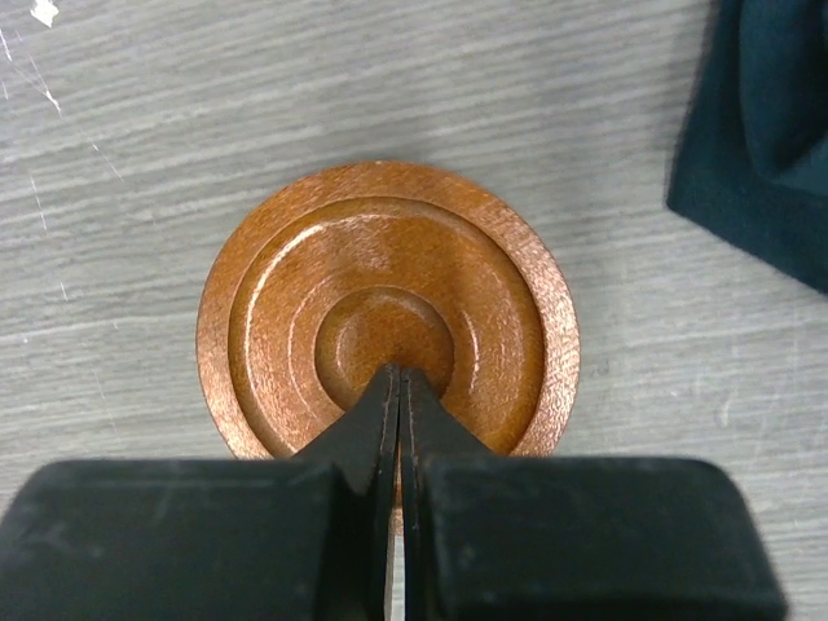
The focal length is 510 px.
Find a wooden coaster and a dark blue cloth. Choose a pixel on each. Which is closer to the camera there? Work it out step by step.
Wooden coaster: pixel (371, 264), depth ~ 14.5 cm
Dark blue cloth: pixel (754, 152), depth ~ 10.6 cm
Comparison: 10.6 < 14.5
Closer: dark blue cloth
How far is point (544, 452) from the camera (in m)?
0.145
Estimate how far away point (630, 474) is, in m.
0.034
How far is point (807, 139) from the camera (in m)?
0.101
